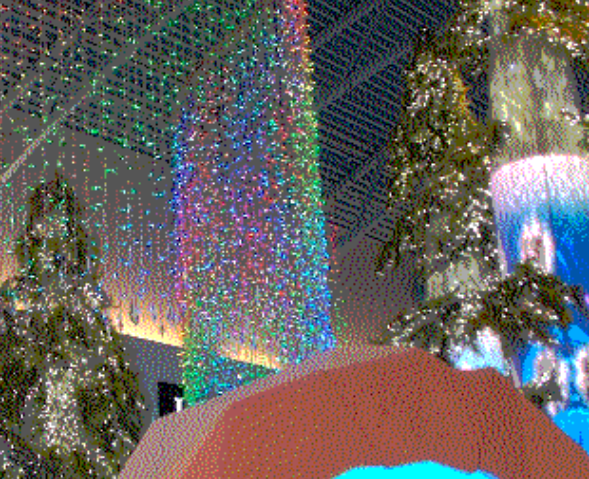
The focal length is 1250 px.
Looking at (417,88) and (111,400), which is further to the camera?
(417,88)

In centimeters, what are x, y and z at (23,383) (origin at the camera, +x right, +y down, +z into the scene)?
(-160, 85, 731)

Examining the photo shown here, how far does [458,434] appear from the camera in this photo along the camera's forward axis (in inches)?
174

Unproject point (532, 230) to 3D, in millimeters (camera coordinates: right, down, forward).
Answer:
(1550, -54, 8322)

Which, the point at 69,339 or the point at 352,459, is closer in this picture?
the point at 352,459

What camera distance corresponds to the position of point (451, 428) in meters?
4.40

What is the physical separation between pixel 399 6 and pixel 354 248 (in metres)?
4.13

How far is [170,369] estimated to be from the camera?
14253 mm

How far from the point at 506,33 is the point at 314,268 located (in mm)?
2200

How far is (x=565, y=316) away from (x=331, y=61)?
899 centimetres

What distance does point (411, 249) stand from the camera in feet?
31.3

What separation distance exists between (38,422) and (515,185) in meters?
3.51

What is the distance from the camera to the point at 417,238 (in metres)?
9.35

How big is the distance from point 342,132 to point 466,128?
8433 mm

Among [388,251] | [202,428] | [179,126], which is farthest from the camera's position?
[388,251]

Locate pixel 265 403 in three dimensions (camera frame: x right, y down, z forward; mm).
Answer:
(-90, 499, 3798)

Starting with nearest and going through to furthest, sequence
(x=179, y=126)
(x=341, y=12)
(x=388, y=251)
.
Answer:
(x=179, y=126), (x=388, y=251), (x=341, y=12)

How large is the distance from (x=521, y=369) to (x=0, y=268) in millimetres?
4193

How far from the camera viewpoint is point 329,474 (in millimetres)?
3984

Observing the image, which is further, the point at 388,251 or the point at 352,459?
the point at 388,251

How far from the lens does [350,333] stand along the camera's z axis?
17.3 meters

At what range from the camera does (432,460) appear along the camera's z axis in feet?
14.2

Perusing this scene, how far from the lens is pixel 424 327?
8.33 meters
